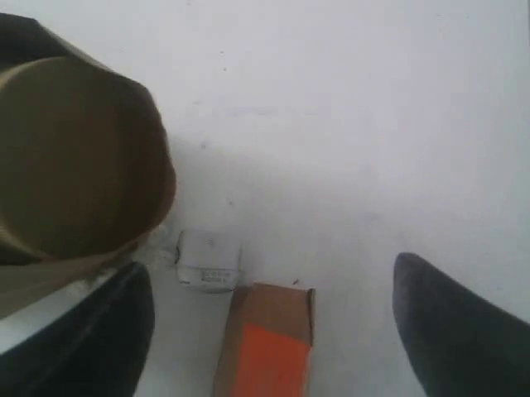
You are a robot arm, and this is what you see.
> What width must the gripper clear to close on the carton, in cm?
4.7 centimeters.
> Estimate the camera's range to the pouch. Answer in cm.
26.4 centimeters.
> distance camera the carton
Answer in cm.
30.7 centimeters.
